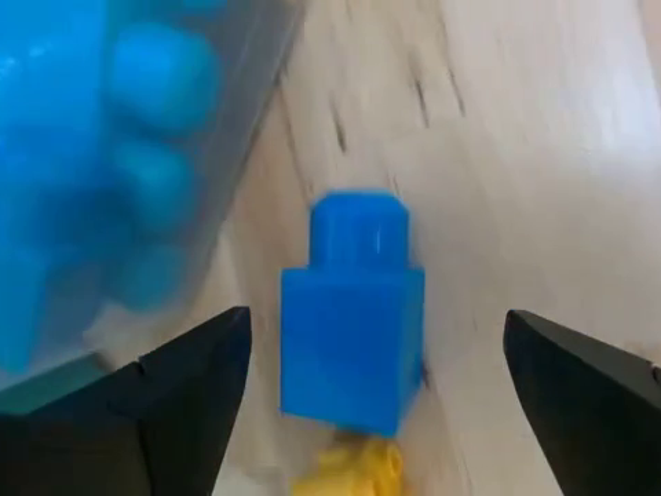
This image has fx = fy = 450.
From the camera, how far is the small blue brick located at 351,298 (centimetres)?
11.1 cm
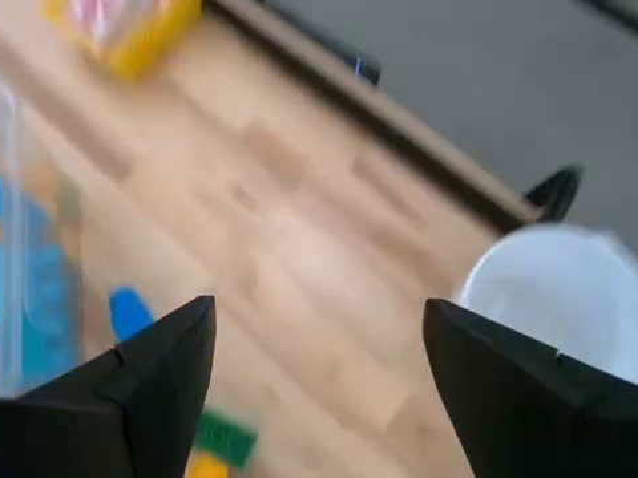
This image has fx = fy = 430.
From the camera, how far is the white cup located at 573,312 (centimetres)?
36.0 cm
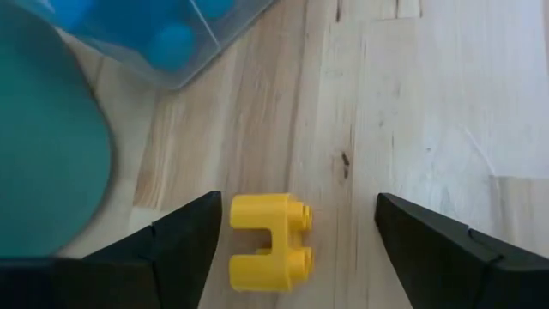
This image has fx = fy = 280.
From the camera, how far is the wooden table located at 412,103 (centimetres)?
11.5 cm
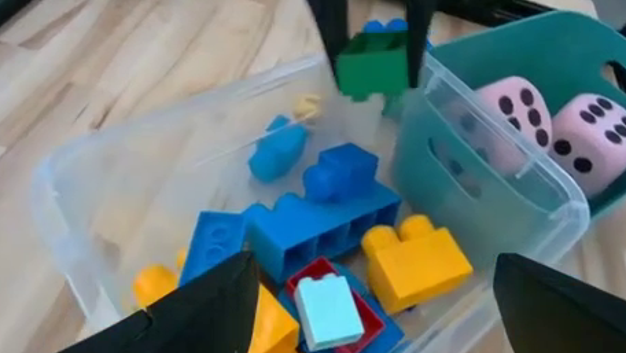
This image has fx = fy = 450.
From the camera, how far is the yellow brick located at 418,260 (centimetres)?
30.9 cm
